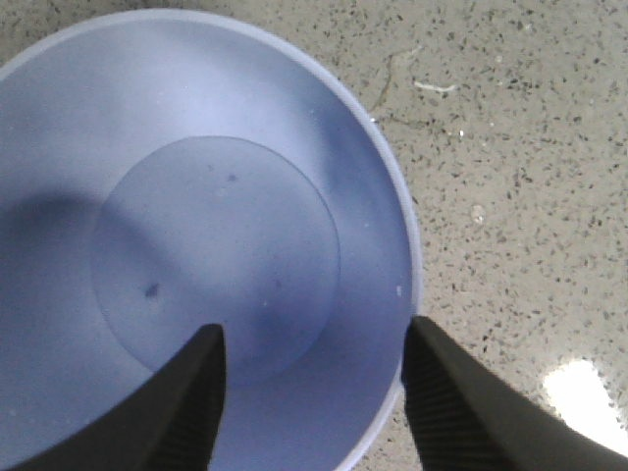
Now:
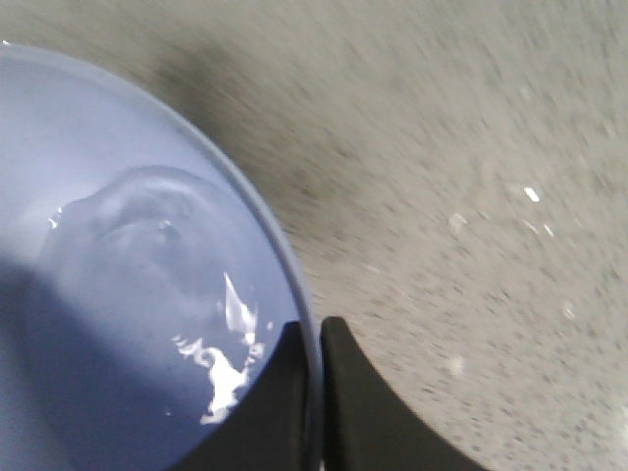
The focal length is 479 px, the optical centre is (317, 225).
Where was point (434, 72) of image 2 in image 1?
out of view
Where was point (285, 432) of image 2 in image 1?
on the gripper
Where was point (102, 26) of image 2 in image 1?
out of view
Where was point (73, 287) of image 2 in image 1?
out of view
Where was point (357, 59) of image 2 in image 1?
out of view
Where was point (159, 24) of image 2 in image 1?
out of view
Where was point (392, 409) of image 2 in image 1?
on the gripper
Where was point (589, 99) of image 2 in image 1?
out of view
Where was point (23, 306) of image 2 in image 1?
out of view
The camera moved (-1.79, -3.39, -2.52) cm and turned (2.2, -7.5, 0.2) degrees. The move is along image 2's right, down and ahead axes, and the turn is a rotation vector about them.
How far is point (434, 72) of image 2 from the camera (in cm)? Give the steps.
Match in image 1: out of view, so can't triangulate
Depth by eye ≈ 23.3 cm
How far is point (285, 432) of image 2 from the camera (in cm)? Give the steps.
Match in image 1: it moves with the camera, so can't triangulate
Depth by eye ≈ 7.0 cm
